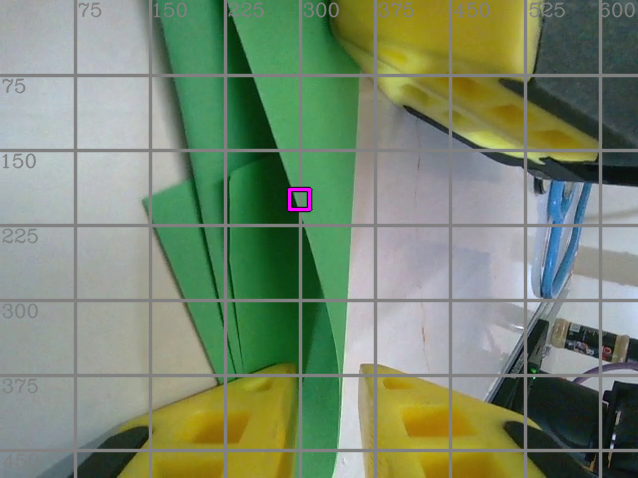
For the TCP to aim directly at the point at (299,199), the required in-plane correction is 0.6 cm to the left and 4.5 cm up.
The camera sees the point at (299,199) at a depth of 8.0 cm.
